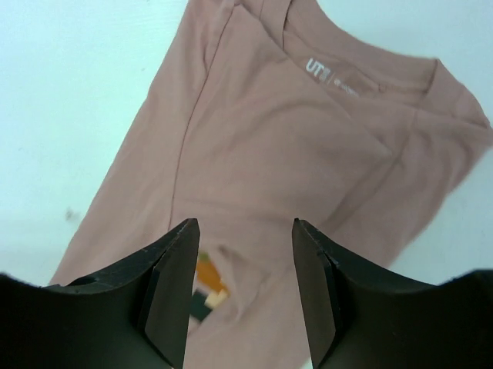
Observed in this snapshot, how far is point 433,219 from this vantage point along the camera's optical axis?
0.265m

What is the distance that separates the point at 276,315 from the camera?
28.7 centimetres

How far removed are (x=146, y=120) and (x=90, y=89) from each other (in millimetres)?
68

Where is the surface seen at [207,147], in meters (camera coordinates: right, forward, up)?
(-0.034, 0.287, 0.033)

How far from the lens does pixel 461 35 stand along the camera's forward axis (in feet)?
0.824

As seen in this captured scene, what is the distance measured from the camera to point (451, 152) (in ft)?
0.851

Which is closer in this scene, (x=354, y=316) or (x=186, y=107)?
(x=354, y=316)

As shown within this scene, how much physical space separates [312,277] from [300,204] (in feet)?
0.584

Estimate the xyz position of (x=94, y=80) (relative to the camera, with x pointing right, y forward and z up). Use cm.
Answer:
(-14.8, 29.9, 10.2)

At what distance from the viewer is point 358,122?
268 mm

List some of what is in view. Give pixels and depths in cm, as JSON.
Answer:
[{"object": "t-shirt", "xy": [293, 146], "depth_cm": 27.6}, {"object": "graphic", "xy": [206, 286], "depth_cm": 29.4}]

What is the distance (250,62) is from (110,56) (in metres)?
0.138

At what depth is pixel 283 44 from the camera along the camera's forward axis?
10.65 inches

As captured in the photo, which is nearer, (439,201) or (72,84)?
(439,201)

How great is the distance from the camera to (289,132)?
0.906 feet

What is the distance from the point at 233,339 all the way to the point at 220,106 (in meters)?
0.225

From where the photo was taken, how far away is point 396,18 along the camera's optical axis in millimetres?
257

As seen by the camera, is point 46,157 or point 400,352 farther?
point 46,157
